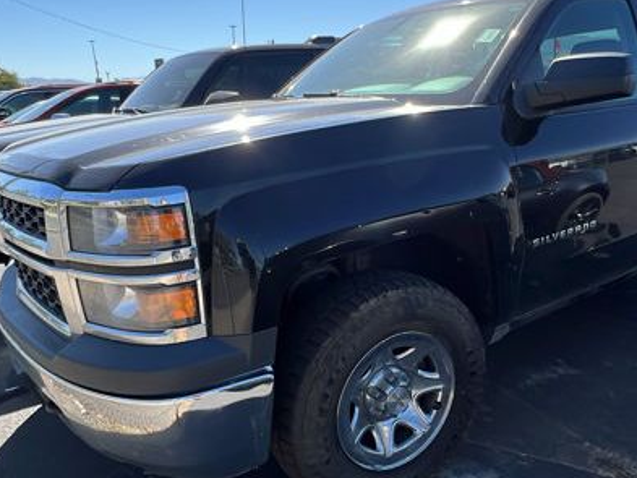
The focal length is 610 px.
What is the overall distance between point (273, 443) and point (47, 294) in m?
0.98

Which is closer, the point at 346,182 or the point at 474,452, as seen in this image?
the point at 346,182

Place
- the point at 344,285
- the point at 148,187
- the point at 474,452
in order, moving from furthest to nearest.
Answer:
the point at 474,452 → the point at 344,285 → the point at 148,187

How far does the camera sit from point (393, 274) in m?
2.25

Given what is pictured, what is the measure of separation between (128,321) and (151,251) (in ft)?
0.81

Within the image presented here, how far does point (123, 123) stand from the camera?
265 centimetres

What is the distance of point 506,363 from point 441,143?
1.73 metres

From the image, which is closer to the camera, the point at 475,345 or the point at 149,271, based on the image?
the point at 149,271

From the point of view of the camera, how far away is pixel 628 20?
319 centimetres

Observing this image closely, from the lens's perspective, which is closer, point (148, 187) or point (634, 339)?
point (148, 187)

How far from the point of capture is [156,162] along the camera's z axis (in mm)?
1894

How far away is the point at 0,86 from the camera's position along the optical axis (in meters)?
54.1

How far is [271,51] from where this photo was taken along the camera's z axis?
6.42 m

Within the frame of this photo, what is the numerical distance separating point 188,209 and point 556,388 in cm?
230

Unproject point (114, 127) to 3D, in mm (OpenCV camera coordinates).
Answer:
(-825, -455, 2590)

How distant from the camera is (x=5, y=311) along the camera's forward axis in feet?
8.54

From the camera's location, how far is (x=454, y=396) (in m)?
2.44

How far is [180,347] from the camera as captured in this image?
1881mm

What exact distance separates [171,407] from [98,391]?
0.25 metres

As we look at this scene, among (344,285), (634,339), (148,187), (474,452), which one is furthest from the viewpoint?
(634,339)

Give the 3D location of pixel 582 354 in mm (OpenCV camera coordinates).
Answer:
(1584, 691, 3523)

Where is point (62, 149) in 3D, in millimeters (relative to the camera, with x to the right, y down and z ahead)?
(-911, -319, 2297)

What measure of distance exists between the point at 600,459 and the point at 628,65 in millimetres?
1687
